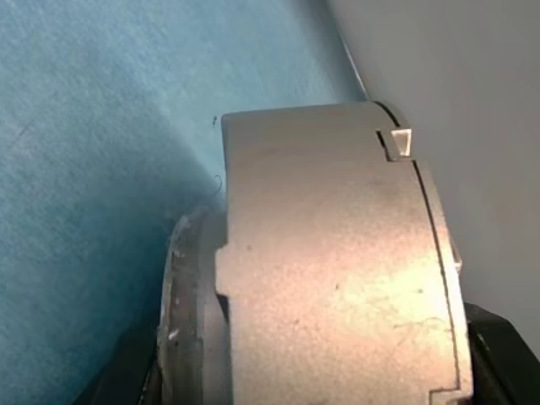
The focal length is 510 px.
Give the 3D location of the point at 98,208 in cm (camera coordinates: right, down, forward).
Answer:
(-3.5, 0.1, 10.4)

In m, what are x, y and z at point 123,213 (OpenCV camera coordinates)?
(-0.032, 0.003, 0.110)

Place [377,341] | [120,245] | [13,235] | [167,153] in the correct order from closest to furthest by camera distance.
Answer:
[377,341], [13,235], [120,245], [167,153]

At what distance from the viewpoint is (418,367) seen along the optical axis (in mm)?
62

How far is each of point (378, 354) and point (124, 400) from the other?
0.114 feet

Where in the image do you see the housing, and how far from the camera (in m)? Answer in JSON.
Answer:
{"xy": [337, 331], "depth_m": 0.063}

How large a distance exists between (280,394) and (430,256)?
28mm

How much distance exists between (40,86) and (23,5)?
0.058 feet

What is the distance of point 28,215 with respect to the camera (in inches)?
3.51

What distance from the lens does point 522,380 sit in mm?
68

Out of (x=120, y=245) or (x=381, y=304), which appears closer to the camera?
(x=381, y=304)

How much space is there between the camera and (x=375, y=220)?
0.071m

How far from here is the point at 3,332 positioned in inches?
3.08

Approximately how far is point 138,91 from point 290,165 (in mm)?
68

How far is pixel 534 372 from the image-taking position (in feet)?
0.229

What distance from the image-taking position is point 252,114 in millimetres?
90

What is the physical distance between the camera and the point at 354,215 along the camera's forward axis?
0.233ft

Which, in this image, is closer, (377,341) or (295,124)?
(377,341)
